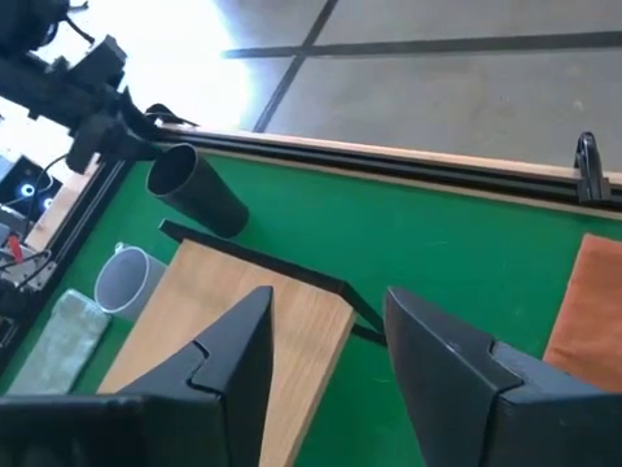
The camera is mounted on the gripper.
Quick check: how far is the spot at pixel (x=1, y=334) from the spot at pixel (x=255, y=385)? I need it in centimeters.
81.0
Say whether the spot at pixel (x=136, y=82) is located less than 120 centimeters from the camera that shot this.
No
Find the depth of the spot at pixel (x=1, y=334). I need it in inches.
27.2
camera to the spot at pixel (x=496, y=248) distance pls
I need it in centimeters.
43.7
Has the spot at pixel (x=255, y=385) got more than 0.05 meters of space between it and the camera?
Yes
